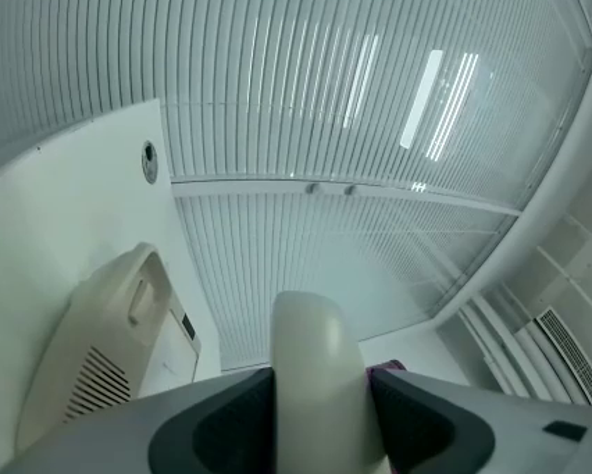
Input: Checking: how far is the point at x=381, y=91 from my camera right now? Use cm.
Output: 43.1
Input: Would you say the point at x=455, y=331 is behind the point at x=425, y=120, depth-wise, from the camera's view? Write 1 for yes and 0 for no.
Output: 1
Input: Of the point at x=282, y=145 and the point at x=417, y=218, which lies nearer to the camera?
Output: point at x=282, y=145
